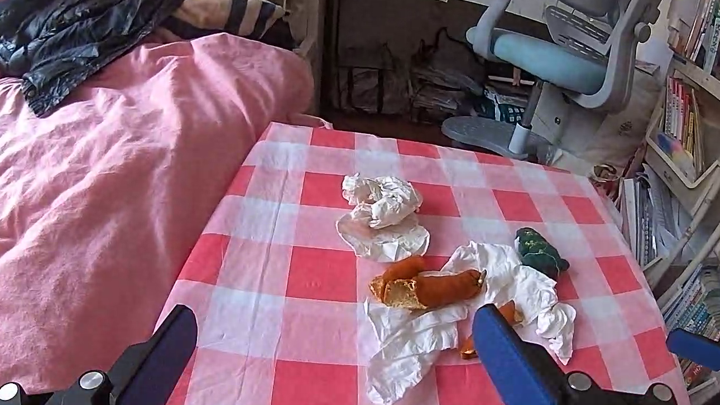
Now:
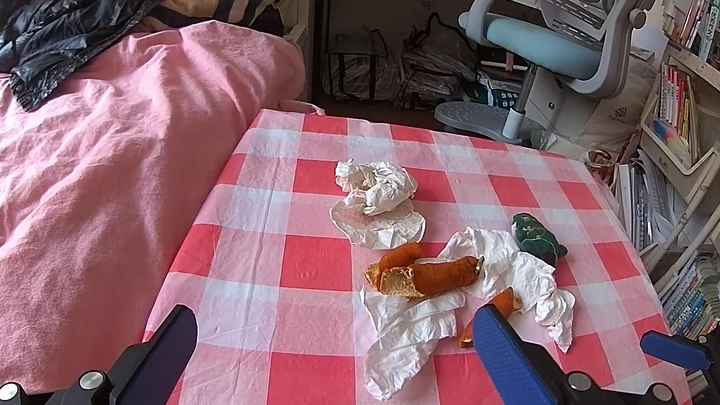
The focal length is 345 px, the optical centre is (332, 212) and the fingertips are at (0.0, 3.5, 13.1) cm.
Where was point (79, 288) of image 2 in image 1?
[88, 291]
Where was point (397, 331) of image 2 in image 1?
[400, 341]
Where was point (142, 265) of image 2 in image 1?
[150, 272]
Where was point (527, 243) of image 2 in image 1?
[529, 257]
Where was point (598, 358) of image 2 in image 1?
[598, 370]
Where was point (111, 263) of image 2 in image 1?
[121, 268]
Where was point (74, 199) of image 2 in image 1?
[85, 205]
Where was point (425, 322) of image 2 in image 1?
[427, 333]
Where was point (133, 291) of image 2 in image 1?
[142, 296]
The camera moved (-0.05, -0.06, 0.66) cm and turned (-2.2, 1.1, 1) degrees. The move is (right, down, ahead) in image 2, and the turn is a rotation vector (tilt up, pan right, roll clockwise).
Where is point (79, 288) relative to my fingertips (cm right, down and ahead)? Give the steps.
Same point in image 1: (88, 291)
Lens distortion: too large to triangulate
Depth by eye ≈ 19.3 cm
Right of the camera ≈ -18.1 cm
Down from the camera ≈ 5.4 cm
From the fingertips = (right, down, depth) - fingertips = (-18.1, 5.4, 19.3) - (0.0, 3.5, 13.1) = (-18.1, 1.9, 6.2) cm
Between the fingers? no
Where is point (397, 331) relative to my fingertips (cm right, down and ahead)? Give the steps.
Same point in image 1: (400, 341)
Lens distortion: small
Corrected for the turn = (400, 341) rotated by (2.2, -1.1, -1) degrees = (394, 325)
Disparity in y = 325 - 331 = -6 px, too small to triangulate
Depth by eye ≈ 21.7 cm
Right of the camera ≈ 4.3 cm
Down from the camera ≈ 7.9 cm
From the fingertips = (right, down, depth) - fingertips = (4.3, 7.9, 21.7) - (0.0, 3.5, 13.1) = (4.3, 4.4, 8.6) cm
Between the fingers? no
